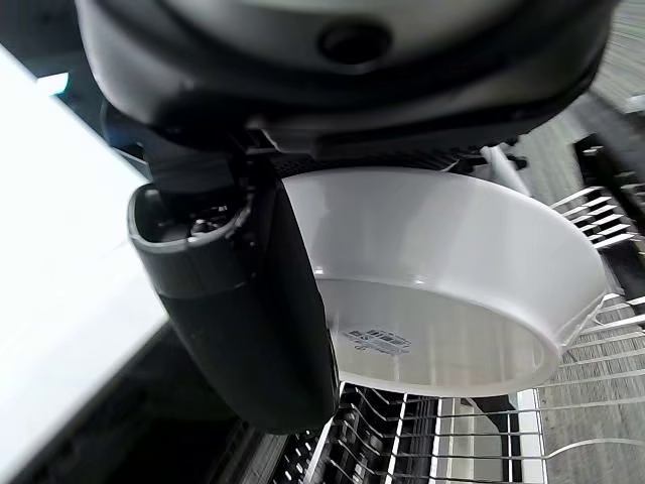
Q: How far is the spot at x=121, y=54 from where the picture was taken? No need to be exact. Reply in plain English.
A: It's about 2 inches away.
Q: Which lies at the greater depth: the spot at x=228, y=358 or the spot at x=353, y=177? Reply in plain English.
A: That would be the spot at x=353, y=177.
Q: Work out how far the spot at x=551, y=85 is from the camera's viewpoint. No need to be exact. Reply in plain English.
A: Roughly 2 inches from the viewpoint.
Q: What is the distance between the camera and the spot at x=321, y=370? No need to be exact. Reply in plain English.
A: Maybe 3 inches.
Q: Give me the range from the camera to the spot at x=215, y=328. No need to be exact. Reply in plain English.
A: The spot at x=215, y=328 sits about 3 inches away.
Q: How much distance separates the camera from the spot at x=260, y=392? No need to be exact. Reply in plain English.
A: 3 inches, roughly.
